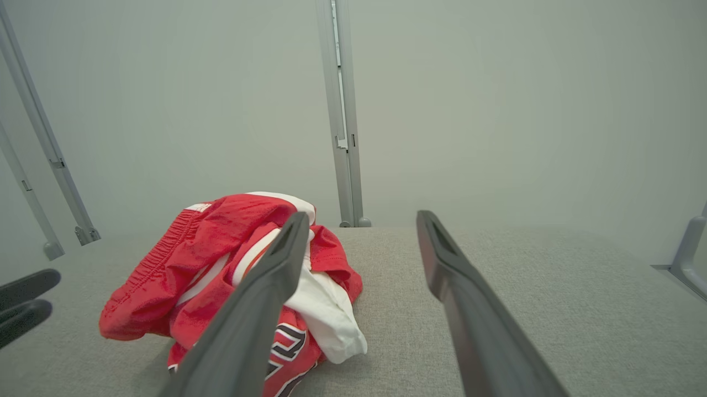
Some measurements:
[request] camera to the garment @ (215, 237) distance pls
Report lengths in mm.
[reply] Close to 249 mm.
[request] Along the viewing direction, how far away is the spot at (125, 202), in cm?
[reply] Roughly 94.4 cm from the viewpoint.
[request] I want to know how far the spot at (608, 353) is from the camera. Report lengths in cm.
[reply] Roughly 24.1 cm.
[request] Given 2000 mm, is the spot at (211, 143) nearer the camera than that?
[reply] yes
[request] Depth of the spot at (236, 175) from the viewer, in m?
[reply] Looks like 0.850 m.
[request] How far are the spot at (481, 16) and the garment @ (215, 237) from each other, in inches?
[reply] That's roughly 29.1 in.
